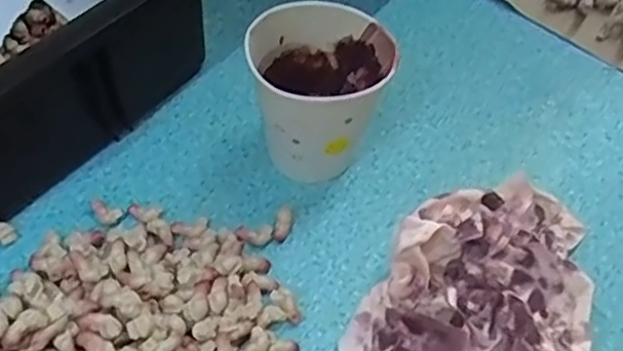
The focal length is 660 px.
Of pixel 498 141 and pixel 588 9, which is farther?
pixel 588 9

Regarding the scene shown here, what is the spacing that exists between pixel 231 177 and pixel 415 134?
4.55 inches

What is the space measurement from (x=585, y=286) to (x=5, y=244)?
30.1 centimetres

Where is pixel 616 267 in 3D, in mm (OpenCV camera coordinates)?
(167, 50, 365)

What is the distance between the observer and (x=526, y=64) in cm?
44.7

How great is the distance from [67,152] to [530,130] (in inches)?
11.10

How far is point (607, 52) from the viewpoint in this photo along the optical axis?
0.457m

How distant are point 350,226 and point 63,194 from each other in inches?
6.36

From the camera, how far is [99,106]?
0.363 m

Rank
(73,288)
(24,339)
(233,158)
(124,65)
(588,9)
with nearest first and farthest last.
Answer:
(24,339) < (73,288) < (124,65) < (233,158) < (588,9)

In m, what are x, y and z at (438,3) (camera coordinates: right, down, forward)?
(0.090, -0.122, 0.470)

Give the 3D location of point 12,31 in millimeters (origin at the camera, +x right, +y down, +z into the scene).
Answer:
(-181, -87, 397)

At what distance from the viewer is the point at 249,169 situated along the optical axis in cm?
38.4

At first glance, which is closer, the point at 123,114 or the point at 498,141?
the point at 123,114

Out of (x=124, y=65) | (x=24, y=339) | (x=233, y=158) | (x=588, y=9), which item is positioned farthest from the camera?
(x=588, y=9)

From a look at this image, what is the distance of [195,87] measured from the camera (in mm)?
414

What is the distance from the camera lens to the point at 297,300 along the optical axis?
0.342m

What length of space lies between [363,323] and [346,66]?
0.142 m

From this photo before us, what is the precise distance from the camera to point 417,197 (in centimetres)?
38.2

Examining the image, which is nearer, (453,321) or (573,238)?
(453,321)

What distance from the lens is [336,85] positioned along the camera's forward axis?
383 millimetres

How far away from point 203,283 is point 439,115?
0.610ft

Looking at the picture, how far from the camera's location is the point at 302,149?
0.350 m
